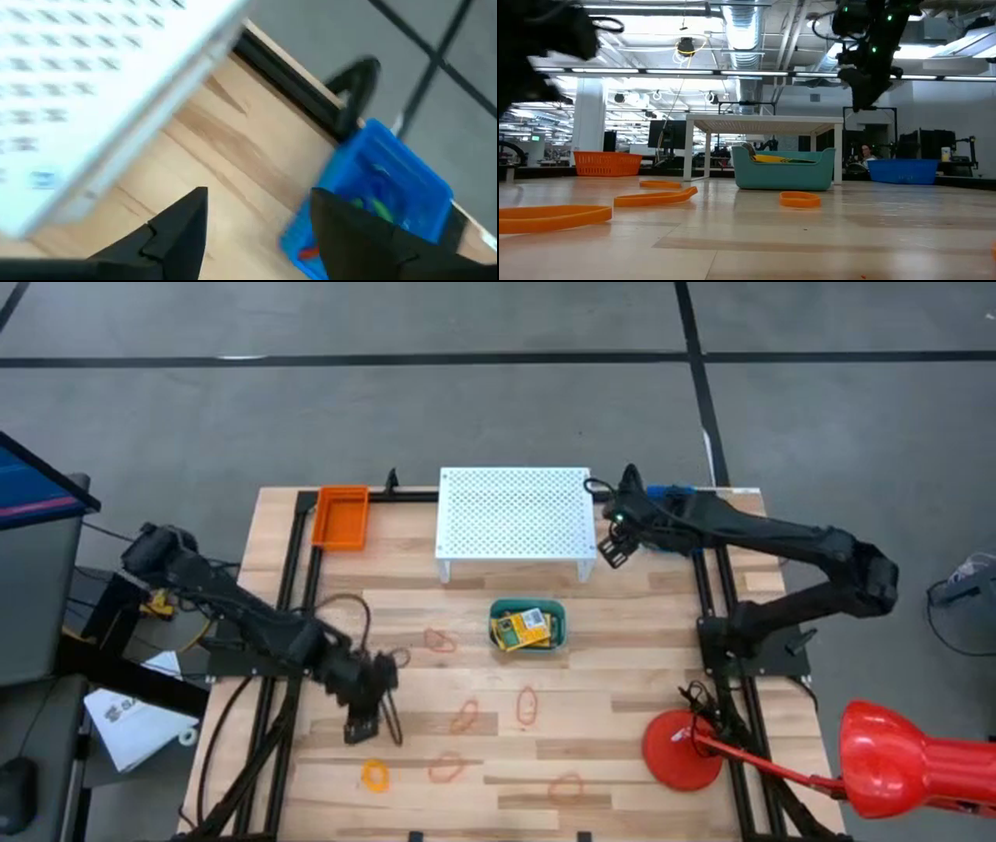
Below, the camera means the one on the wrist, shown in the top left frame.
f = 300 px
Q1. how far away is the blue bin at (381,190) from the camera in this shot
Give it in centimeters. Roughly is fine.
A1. around 33 cm

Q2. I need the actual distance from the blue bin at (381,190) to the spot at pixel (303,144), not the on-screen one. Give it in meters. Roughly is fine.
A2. around 0.10 m

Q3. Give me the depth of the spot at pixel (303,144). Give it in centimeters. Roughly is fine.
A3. around 32 cm

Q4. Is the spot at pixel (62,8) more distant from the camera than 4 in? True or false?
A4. true

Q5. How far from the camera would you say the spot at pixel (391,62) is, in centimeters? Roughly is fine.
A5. around 163 cm

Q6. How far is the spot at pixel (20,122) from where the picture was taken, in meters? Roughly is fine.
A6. around 0.11 m

